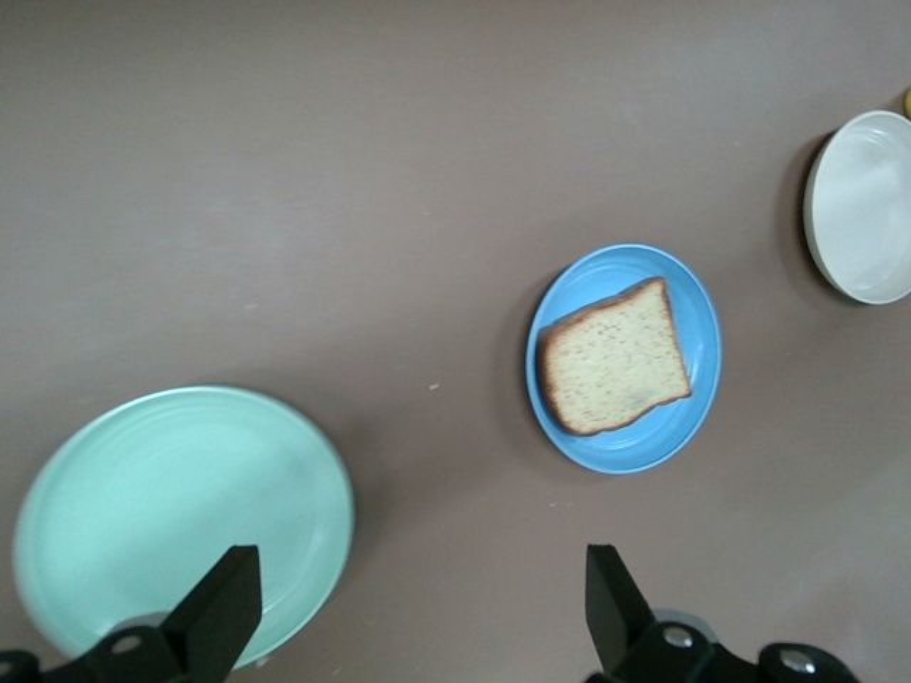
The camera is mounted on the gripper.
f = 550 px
(1) Which way, left or right, should you tell someone standing behind the camera and facing the same way to turn so the slice seen at x=615, y=360 is straight ahead?
Solution: Right.
(2) To get the plate seen at x=627, y=272 out of the picture by the longest sideways route, do I slide it right or left?
Solution: Left.
